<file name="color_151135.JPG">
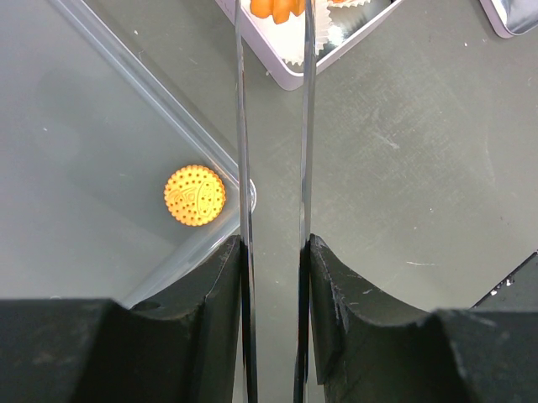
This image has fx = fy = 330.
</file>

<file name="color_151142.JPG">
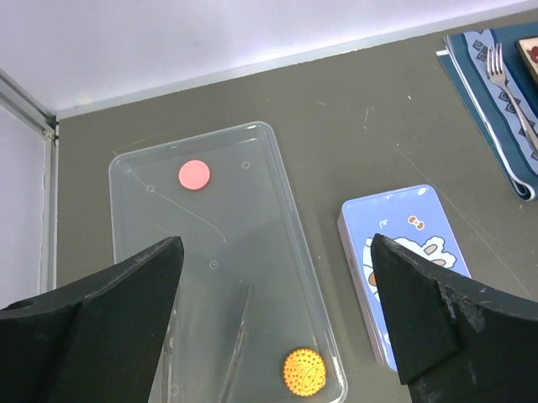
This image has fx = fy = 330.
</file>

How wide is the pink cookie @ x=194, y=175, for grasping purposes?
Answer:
Best guess: 4.7cm.
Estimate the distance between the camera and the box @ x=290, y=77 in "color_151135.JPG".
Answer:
About 22.9cm from the camera.
